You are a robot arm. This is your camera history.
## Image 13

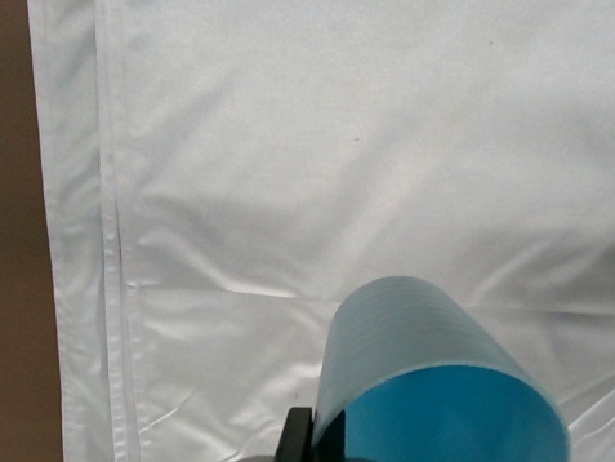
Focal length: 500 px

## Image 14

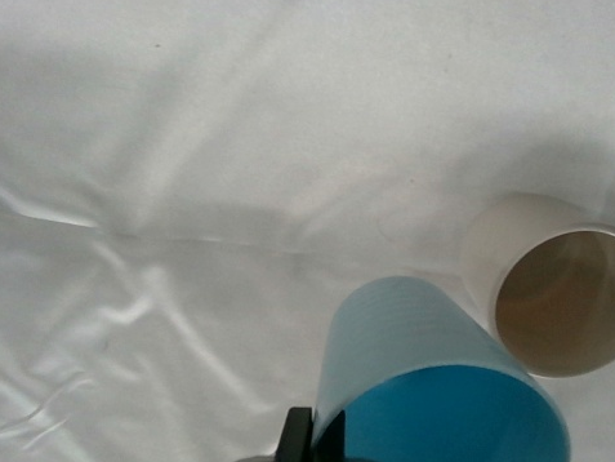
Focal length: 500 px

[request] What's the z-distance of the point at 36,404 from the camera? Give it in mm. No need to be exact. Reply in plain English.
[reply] I'd say 392 millimeters.
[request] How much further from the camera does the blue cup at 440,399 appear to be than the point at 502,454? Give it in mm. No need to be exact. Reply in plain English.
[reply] Depth difference is 40 millimeters.
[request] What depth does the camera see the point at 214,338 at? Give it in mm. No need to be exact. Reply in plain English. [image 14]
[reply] I'd say 369 millimeters.
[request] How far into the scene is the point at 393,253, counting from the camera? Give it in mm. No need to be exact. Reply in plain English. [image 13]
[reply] 360 millimeters, roughly.
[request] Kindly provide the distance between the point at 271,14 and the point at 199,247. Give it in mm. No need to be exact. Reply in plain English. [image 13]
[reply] 163 millimeters or so.
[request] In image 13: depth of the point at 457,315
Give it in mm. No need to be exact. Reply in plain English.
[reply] 169 millimeters from the camera.
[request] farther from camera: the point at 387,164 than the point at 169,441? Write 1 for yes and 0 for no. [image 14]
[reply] 0
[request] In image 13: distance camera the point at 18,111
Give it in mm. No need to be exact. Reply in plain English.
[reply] That's 348 millimeters.
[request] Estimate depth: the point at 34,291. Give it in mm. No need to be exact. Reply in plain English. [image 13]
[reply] It's 391 millimeters away.
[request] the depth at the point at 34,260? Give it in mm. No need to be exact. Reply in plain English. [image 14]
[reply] Roughly 356 millimeters.
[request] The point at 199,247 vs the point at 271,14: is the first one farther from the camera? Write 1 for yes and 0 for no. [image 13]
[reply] 1
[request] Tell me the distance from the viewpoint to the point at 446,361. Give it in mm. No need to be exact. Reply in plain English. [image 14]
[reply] Somewhere near 123 millimeters.
